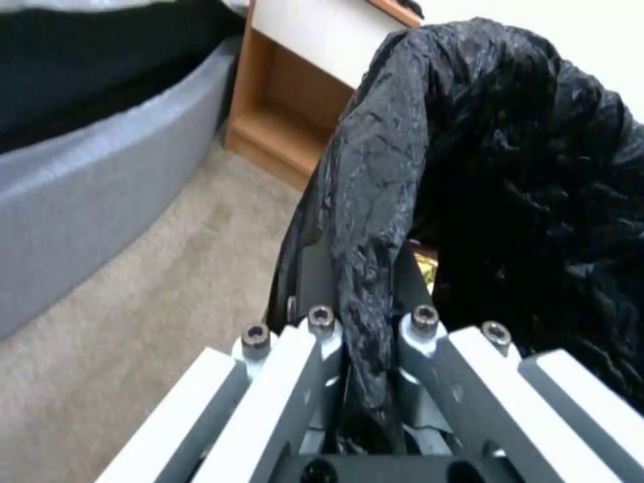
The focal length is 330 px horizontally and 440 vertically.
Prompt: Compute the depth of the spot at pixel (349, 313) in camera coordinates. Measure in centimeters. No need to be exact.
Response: 9 cm

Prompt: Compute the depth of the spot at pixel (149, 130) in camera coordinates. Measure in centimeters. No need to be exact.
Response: 56 cm

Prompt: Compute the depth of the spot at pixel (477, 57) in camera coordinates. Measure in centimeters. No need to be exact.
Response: 15 cm

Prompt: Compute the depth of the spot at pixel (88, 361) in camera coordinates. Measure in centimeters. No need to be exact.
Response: 47 cm

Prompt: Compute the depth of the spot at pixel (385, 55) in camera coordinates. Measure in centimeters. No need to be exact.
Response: 14 cm

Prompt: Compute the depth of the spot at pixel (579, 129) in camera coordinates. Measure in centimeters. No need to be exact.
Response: 18 cm

